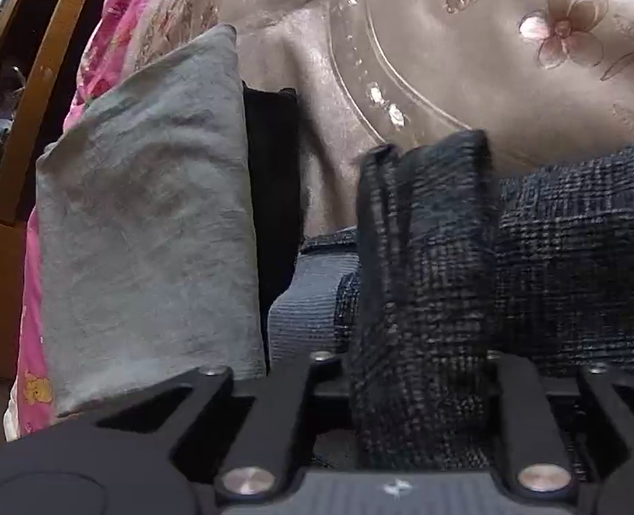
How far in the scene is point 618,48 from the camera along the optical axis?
162mm

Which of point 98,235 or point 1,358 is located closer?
point 98,235

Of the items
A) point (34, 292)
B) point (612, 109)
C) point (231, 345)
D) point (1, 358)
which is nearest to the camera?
point (612, 109)

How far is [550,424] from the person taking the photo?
6.6 centimetres

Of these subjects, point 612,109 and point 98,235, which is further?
point 98,235

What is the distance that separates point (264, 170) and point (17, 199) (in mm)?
962

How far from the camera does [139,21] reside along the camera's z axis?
0.556 meters

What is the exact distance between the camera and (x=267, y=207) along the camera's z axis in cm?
26.1

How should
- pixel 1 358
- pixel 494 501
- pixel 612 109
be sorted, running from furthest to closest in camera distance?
pixel 1 358, pixel 612 109, pixel 494 501

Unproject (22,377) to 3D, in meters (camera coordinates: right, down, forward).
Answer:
(-0.414, 0.172, 0.603)

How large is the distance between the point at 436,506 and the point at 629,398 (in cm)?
4.4

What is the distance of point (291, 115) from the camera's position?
27.5 cm

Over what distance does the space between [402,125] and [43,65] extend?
1.097m

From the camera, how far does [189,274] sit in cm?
24.4

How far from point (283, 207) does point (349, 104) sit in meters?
0.065

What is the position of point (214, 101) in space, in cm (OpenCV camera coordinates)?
(-5.7, -8.3, 26.0)

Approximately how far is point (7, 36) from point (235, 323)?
125.5 cm

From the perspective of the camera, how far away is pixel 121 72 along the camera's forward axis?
546 millimetres

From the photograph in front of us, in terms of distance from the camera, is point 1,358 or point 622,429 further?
point 1,358

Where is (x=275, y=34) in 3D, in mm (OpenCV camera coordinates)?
(-31, -148, 316)

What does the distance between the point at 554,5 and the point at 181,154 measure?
0.199 metres

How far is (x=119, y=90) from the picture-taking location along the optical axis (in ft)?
0.982

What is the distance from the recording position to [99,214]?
0.961 feet
